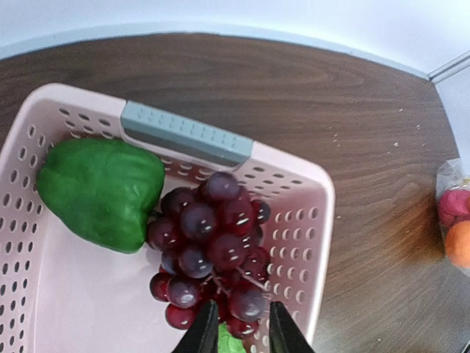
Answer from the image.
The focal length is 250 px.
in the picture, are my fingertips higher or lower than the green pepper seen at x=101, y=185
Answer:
Lower
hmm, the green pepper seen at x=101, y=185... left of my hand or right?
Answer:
Left
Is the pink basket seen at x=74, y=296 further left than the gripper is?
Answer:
Yep
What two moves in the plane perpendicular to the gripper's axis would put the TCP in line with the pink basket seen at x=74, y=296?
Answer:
13.7 cm to the left, 6.1 cm down
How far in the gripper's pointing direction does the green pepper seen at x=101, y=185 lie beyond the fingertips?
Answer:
5.2 cm
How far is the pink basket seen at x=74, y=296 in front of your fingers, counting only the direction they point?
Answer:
4.0 cm
